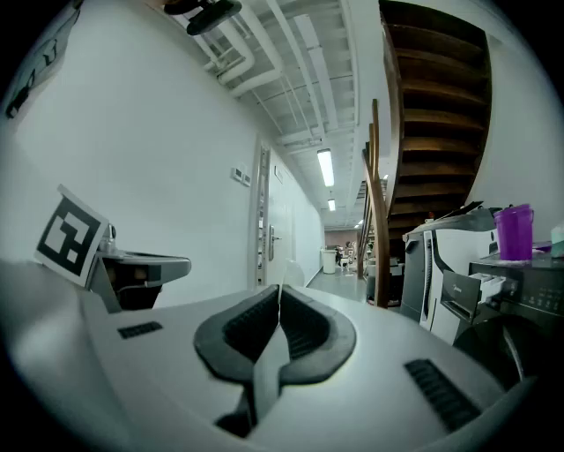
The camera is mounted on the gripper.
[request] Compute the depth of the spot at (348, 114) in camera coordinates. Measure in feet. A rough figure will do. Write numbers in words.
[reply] Four feet.
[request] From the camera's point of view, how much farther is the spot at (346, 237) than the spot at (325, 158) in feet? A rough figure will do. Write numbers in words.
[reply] Seven feet.
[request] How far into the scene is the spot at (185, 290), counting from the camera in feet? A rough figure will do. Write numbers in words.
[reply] Two feet.
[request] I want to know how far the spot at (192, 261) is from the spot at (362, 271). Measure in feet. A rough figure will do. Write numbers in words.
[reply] Twelve feet.
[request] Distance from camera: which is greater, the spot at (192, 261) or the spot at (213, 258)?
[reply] The spot at (213, 258).
